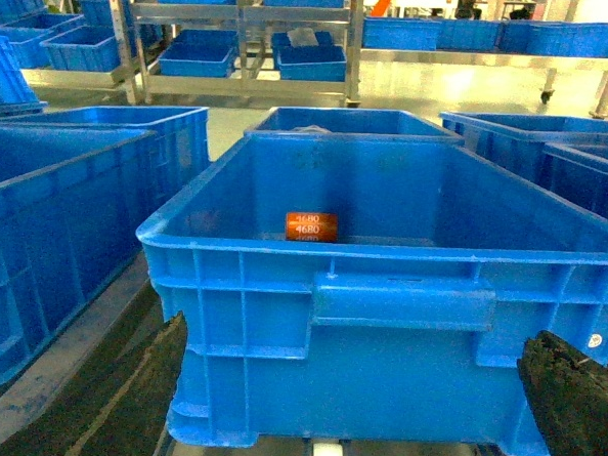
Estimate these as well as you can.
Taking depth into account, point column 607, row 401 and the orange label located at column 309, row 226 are twenty-one inches apart.
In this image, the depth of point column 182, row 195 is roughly thirteen inches.
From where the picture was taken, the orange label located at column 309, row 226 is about twenty-four inches away.
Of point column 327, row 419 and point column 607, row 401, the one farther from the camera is point column 327, row 419.
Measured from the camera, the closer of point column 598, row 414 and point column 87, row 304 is point column 598, row 414.
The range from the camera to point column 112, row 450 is three inches.
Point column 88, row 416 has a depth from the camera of three inches.
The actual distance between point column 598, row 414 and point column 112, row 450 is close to three inches.
